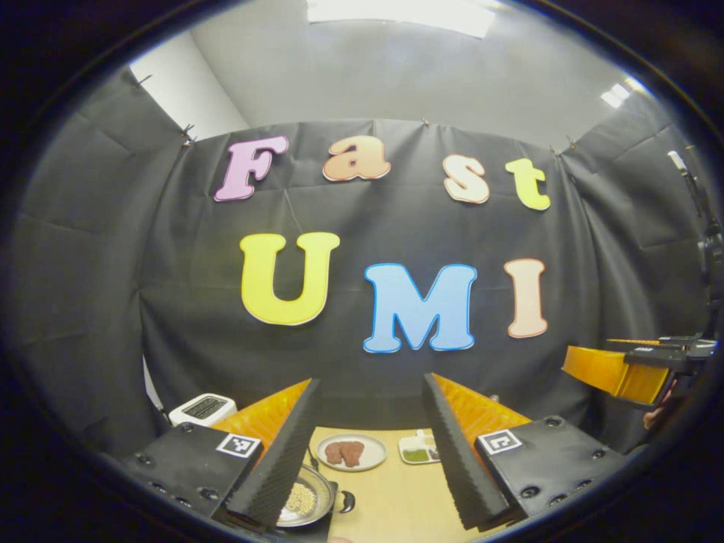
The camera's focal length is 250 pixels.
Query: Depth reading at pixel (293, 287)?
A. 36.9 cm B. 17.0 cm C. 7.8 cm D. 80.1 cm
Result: D
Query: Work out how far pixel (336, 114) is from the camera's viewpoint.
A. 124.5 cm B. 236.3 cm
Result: B
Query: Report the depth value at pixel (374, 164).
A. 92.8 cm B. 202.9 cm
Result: A
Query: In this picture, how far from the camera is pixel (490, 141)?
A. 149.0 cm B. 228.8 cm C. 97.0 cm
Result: C
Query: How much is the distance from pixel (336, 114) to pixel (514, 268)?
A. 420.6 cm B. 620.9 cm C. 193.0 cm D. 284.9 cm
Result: D
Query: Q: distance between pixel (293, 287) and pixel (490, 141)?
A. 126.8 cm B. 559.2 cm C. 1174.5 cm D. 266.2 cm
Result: A
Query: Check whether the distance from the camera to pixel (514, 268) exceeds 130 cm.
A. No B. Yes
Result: A
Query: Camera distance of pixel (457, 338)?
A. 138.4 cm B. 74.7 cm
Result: B
